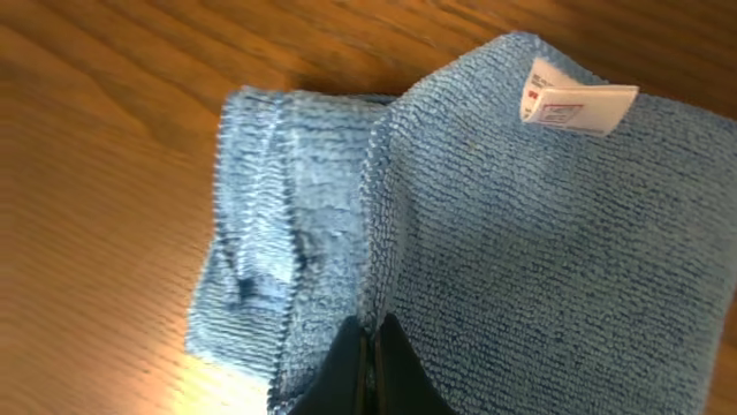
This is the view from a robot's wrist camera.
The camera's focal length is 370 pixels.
**how far is it the cloth at pixel (495, 231) to the spot at pixel (723, 244)**
0.076 metres

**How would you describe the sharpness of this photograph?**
The photograph is somewhat soft and blurry, with little fine detail visible in the background.

**From this vantage point, how far off is the spot at pixel (381, 377)?**
0.064 metres

**Please report the distance between the lens and the cloth at pixel (495, 231).**
0.123 metres

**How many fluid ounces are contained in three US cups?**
Three US cups contain 24 US fluid ounces.

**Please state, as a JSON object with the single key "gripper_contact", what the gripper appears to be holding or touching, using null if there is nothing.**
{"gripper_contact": "blue-grey cloth"}

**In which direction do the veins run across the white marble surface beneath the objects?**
The surface is not white marble; it is brown and has the appearance of wood.

